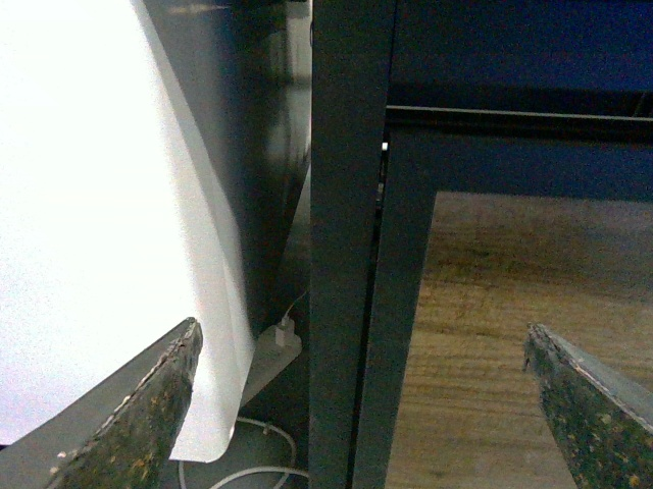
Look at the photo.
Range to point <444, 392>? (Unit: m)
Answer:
0.333 m
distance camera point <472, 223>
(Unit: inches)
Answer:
9.5 in
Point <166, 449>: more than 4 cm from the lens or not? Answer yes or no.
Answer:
Yes
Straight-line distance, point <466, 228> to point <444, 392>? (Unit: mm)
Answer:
158 mm
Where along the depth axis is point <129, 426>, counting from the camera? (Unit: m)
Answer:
0.070 m
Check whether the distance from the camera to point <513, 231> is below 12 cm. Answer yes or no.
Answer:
No
